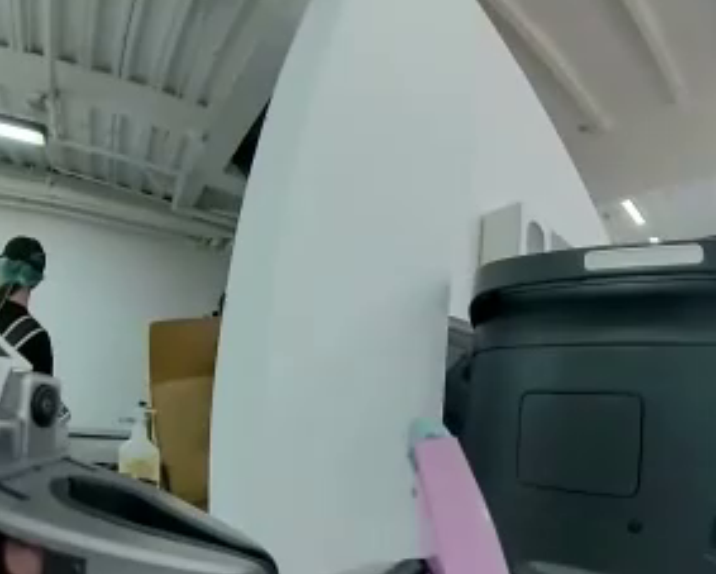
Give the depth of the surface at column 180, row 142 relative to the camera.
Answer:
Roughly 2.80 m.
Between the surface at column 707, row 99 and the surface at column 266, row 309, which is nearer the lens?
Answer:
The surface at column 266, row 309.
Which is nearer to us in this shot, the surface at column 676, row 231 or the surface at column 441, row 221?
Answer:
The surface at column 441, row 221.
Looking at this photo, what's the depth of the surface at column 643, row 264?
Answer:
Roughly 0.33 m.
